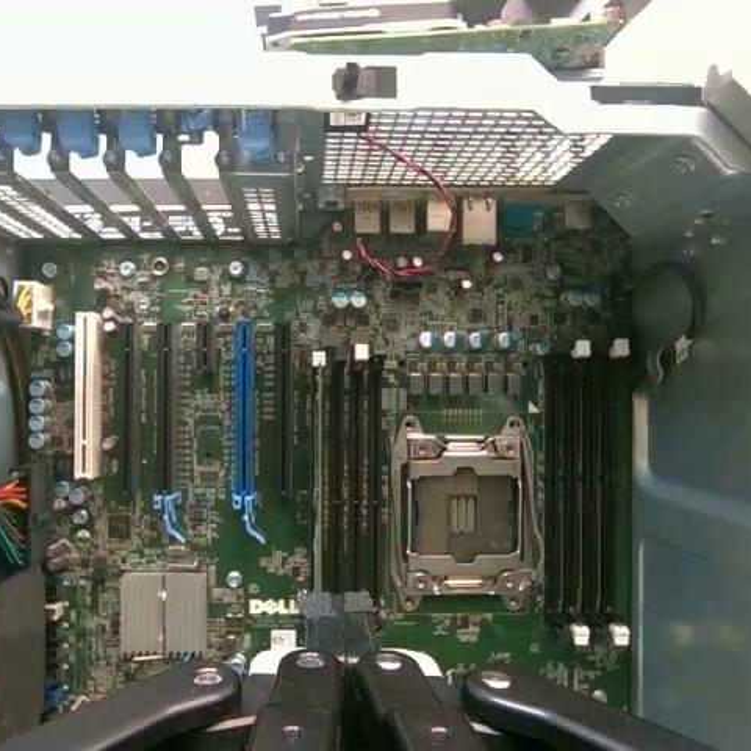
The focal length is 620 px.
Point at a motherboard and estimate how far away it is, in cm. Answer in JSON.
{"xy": [287, 423], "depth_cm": 32.4}
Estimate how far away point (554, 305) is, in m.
0.33
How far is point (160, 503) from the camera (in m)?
0.31
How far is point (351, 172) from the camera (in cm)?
27.9
